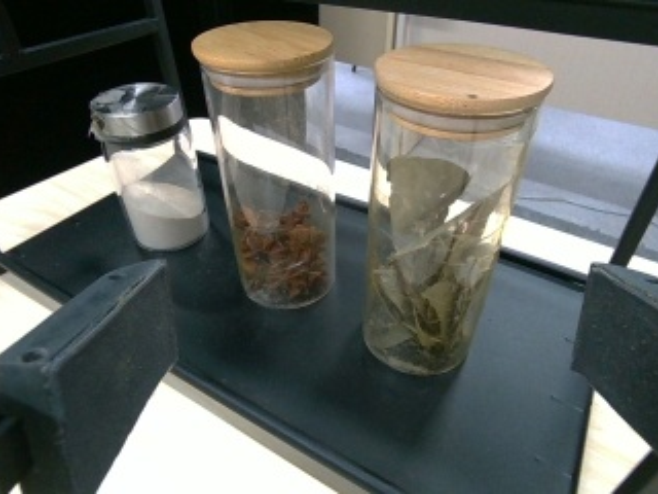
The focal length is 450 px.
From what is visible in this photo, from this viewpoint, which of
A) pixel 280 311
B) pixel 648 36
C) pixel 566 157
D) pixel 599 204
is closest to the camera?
pixel 648 36

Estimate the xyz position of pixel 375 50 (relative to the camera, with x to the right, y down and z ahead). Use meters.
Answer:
(0.168, -0.711, 1.613)

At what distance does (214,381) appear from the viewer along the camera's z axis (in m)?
0.25

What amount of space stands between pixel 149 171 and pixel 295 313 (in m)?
0.13

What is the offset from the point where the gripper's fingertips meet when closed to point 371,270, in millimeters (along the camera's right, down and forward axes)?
(12, 6, 118)

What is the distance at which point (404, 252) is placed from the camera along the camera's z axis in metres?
0.20

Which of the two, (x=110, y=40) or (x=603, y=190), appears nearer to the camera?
(x=110, y=40)

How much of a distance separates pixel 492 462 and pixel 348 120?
1.99m

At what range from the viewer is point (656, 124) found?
4.063 feet

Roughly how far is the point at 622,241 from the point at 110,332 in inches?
11.68

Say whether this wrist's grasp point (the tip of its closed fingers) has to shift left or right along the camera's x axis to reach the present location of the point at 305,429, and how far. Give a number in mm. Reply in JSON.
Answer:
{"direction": "left", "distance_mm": 21}

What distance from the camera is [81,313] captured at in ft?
0.23

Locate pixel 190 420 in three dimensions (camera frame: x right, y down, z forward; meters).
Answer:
(-0.074, 0.093, 0.238)

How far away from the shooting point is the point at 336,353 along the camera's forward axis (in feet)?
0.86

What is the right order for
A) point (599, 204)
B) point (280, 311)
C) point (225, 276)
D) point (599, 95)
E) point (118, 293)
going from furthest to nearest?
point (599, 204)
point (599, 95)
point (225, 276)
point (280, 311)
point (118, 293)

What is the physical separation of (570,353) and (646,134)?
220.2 cm

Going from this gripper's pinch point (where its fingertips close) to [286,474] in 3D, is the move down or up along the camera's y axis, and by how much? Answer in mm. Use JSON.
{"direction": "down", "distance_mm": 104}

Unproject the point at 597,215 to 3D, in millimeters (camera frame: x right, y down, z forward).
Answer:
(910, -108, 1505)

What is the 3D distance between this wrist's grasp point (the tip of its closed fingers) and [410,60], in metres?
0.11

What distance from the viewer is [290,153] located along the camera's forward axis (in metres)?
0.22

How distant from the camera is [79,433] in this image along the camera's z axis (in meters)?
0.06

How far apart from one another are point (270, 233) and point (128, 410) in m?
0.18

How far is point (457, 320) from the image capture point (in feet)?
0.73

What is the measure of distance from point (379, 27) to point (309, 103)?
5.002ft

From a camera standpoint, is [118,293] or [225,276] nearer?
[118,293]

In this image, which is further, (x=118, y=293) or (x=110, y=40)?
(x=110, y=40)

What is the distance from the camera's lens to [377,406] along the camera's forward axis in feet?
0.77
